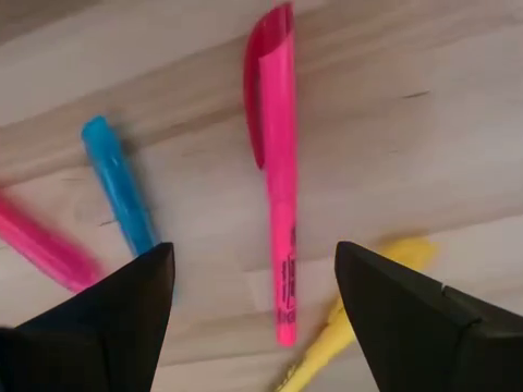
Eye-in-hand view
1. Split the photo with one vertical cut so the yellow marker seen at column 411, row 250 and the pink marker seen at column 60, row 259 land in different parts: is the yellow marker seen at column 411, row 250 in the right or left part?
Right
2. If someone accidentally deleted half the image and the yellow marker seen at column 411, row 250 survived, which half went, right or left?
Left
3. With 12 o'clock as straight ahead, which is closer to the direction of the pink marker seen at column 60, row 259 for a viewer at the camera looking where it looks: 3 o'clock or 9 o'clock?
9 o'clock
